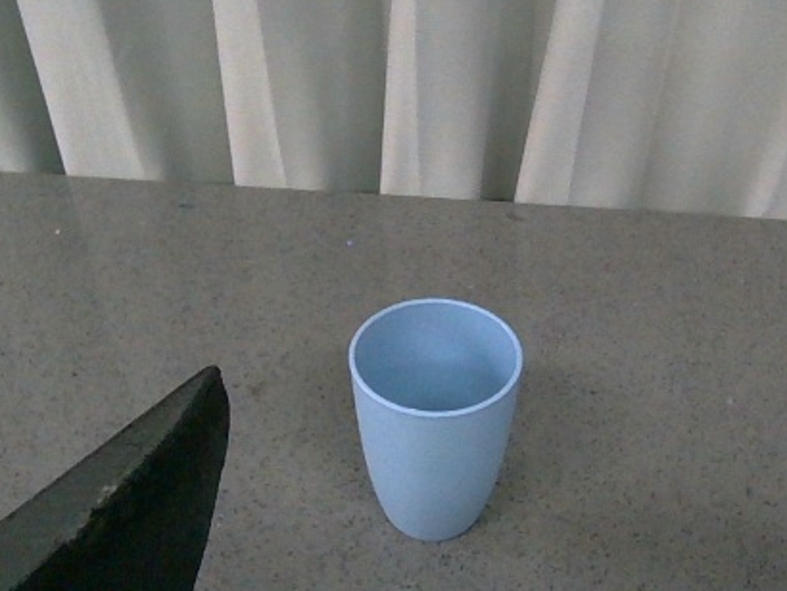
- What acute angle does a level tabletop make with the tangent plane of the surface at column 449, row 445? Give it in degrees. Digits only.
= 82
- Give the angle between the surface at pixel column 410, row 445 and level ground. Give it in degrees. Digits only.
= 83
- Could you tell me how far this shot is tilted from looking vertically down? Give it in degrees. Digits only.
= 54
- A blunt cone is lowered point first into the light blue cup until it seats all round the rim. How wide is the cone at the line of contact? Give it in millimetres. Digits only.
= 75
